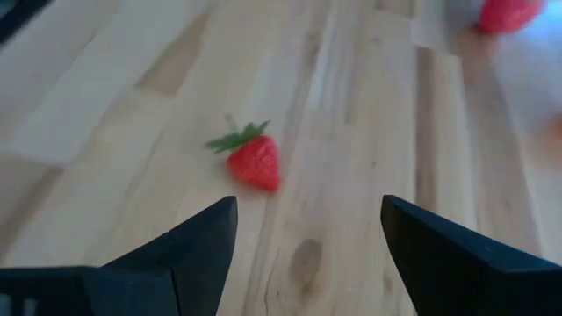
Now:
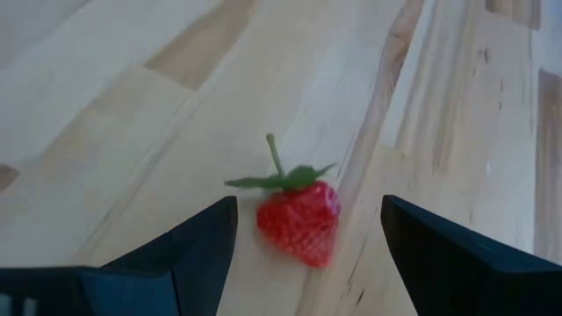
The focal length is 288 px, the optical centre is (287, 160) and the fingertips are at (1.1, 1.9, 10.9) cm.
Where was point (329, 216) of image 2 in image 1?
[271, 154]
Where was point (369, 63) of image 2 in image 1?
[293, 59]
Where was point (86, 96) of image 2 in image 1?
[96, 115]
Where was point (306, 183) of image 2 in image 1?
[255, 137]
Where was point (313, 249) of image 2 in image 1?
[264, 177]
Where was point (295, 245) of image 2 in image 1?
[253, 176]
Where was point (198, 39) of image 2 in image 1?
[169, 61]
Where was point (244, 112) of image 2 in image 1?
[208, 105]
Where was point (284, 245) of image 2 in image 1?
[246, 178]
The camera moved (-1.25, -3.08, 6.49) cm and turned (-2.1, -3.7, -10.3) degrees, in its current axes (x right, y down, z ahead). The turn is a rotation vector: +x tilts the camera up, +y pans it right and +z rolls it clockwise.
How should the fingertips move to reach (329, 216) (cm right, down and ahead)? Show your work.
In image 1: (271, 154)
Lens distortion: small
Without the rotation = (271, 154) rotated by (2.1, 3.7, 10.3) degrees = (292, 142)
Parallax in y = 142 - 216 = -74 px
Pixels from centre = 142 - 160 = -18 px
Depth = (focal length * move down - pixels from centre * move ahead) / parallax = (288 * (-3.08) - (-18) * 6.49) / (-74) = (-887.04 - (-116.82)) / (-74) = -770.22 / (-74) = 10.4 cm
Right of the camera = (x - centre x) * depth / focal length = (329 - 287) * 10.4 / 288 = 1.5 cm
Down from the camera = (y - centre y) * depth / focal length = (216 - 160) * 10.4 / 288 = 2.0 cm
Offset = (right, down, depth) - fingertips = (1.5, 2.0, 10.4) - (1.1, 1.9, 10.9) = (0.4, 0.1, -0.5) cm
Between the fingers? yes
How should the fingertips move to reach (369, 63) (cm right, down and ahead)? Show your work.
In image 1: (293, 59)
Lens distortion: small
Without the rotation = (293, 59) rotated by (2.1, 3.7, 10.3) degrees = (331, 51)
Parallax in x = 331 - 369 = -38 px
Pixels from centre = 331 - 287 = 44 px
Depth = (focal length * move right - pixels from centre * move ahead) / parallax = (288 * (-1.25) - 44 * 6.49) / (-38) = (-360 - 285.56) / (-38) = -645.56 / (-38) = 17.0 cm
Right of the camera = (x - centre x) * depth / focal length = (369 - 287) * 17.0 / 288 = 4.8 cm
Down from the camera = (y - centre y) * depth / focal length = (63 - 160) * 17.0 / 288 = -5.7 cm
Offset = (right, down, depth) - fingertips = (4.8, -5.7, 17.0) - (1.1, 1.9, 10.9) = (3.7, -7.6, 6.1) cm
Between the fingers? no
